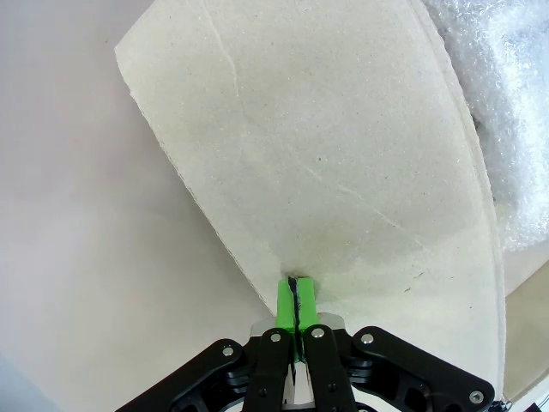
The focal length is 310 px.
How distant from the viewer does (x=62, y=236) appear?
20.4 cm

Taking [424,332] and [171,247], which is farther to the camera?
[171,247]

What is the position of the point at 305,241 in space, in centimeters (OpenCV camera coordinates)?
(1.5, 1.5, 14.4)

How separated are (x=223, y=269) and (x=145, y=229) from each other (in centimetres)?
6.3

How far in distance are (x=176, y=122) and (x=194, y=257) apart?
0.106 metres

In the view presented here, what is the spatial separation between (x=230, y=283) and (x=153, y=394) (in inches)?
5.89

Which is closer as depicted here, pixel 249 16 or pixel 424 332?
pixel 249 16

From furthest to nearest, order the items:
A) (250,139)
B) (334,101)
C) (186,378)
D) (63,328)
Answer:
(63,328)
(250,139)
(334,101)
(186,378)

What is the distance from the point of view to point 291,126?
4.71 inches

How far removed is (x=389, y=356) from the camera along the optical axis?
0.285 feet

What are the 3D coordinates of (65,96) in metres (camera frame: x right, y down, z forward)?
(-0.143, -0.078, 0.171)

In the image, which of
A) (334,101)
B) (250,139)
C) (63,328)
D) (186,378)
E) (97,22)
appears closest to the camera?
(186,378)

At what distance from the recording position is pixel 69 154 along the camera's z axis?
0.605ft

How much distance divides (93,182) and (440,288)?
0.223 meters

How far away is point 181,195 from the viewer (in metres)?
0.201

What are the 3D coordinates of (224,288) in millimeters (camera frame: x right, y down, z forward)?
(-36, 59, 226)

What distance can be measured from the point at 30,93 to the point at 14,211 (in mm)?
99

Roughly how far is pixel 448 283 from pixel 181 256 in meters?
0.172

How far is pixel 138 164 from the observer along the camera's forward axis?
7.53 inches

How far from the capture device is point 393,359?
8.5cm

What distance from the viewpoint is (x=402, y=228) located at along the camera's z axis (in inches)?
4.87

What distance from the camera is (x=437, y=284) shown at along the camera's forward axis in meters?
0.131

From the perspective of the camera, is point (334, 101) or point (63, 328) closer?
point (334, 101)
